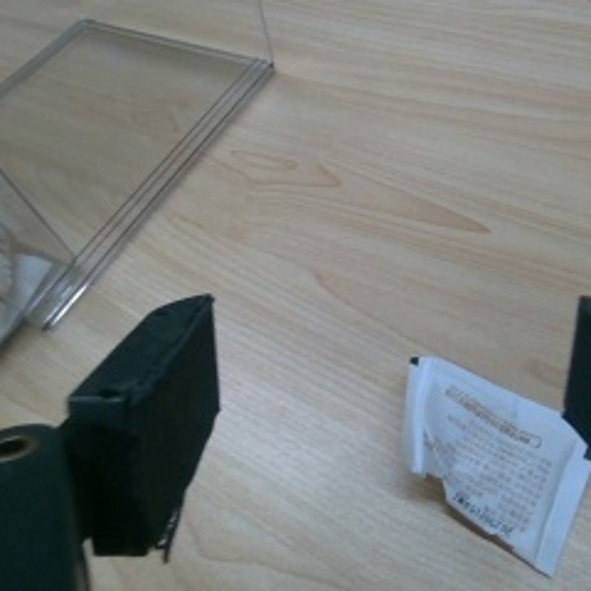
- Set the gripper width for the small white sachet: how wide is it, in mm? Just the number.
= 59
